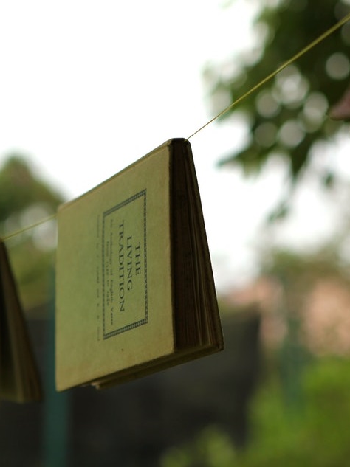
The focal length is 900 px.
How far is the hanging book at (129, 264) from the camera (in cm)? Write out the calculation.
Edge pixels: (142, 157), (142, 377)
Actual span ≈ 17.5 cm
Span in the image = 377 − 157 = 220 px
Depth = focal length × actual span / span in the image = 900 × 17.5 / 220 = 71.6 cm
